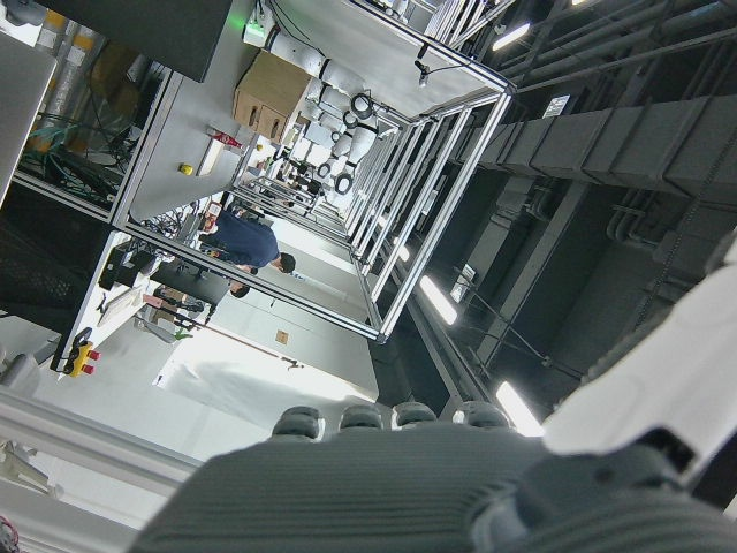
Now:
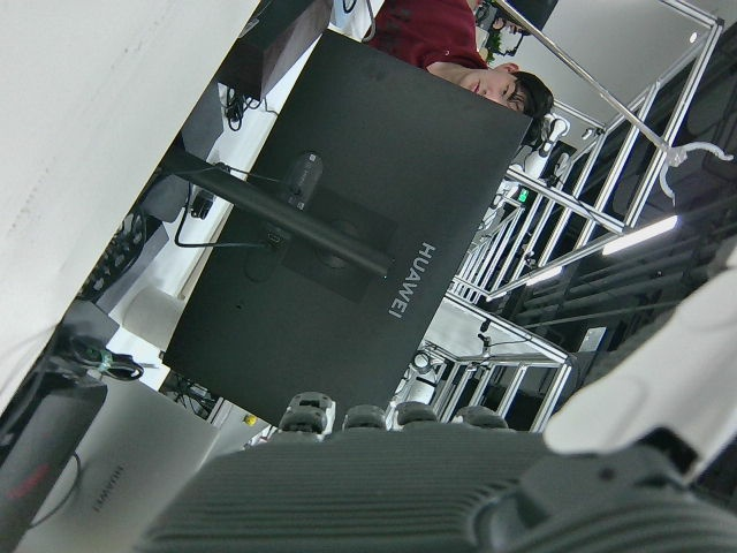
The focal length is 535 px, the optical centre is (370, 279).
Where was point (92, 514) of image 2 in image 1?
out of view
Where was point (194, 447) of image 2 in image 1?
[28, 77]
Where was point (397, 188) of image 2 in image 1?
out of view
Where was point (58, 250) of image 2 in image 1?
out of view
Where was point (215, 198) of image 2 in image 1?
out of view
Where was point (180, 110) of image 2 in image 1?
out of view
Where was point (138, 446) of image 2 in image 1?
out of view
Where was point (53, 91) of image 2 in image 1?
out of view
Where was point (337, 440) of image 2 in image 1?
on the gripper
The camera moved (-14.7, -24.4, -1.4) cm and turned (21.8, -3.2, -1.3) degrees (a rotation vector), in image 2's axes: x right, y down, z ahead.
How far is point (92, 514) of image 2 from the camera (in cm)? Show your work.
Match in image 1: out of view, so can't triangulate
Depth by eye ≈ 80.3 cm
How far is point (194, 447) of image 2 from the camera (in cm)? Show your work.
Match in image 1: (28, 77)
Lens distortion: small
Without the rotation = (28, 77) rotated by (-21.8, 3.2, 1.3) degrees = (91, 286)
Disparity in y = 286 - 447 = -161 px
Pixels from centre = 286 - 279 = 7 px
Depth = (focal length * move down - pixels from centre * move ahead) / disparity = (535 * (-24.4) - 7 * (-1.4)) / (-161) = (-13054 - (-9.8)) / (-161) = -13044.2 / (-161) = 81.0 cm
